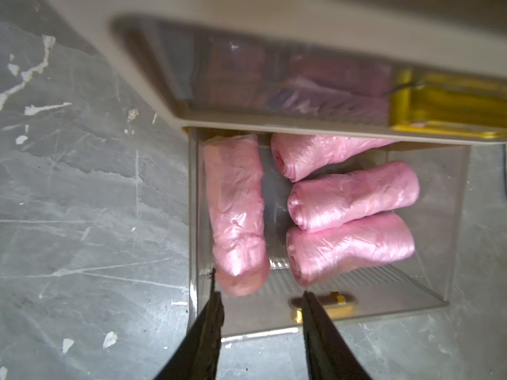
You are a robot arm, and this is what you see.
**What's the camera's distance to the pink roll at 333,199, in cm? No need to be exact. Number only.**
15

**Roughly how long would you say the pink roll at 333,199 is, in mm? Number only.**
102

